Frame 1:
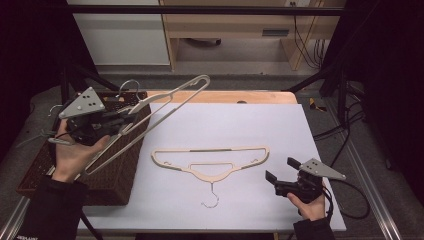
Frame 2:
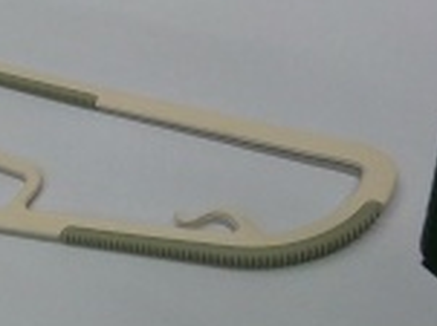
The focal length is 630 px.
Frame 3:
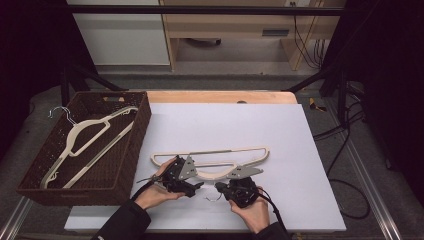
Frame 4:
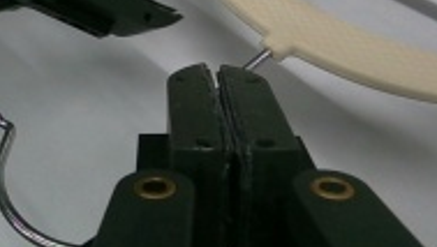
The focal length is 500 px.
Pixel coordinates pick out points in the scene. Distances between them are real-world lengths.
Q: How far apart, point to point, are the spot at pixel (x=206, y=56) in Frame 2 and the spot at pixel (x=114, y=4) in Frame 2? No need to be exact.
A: 8 centimetres
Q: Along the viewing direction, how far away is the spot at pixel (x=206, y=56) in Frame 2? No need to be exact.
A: 33 centimetres
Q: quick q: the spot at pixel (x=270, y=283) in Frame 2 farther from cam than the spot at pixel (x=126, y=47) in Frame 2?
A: no
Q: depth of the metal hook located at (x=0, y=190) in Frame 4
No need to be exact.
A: 16 centimetres
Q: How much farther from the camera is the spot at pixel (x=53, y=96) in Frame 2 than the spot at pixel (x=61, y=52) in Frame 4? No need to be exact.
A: 12 centimetres
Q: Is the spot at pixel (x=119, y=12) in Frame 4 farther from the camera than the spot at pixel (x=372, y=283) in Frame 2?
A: no
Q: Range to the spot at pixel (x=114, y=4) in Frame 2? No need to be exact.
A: 36 centimetres
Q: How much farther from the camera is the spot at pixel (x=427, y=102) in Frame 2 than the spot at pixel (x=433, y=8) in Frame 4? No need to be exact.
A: 12 centimetres
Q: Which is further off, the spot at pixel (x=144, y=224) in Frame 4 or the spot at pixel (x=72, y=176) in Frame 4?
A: the spot at pixel (x=72, y=176) in Frame 4
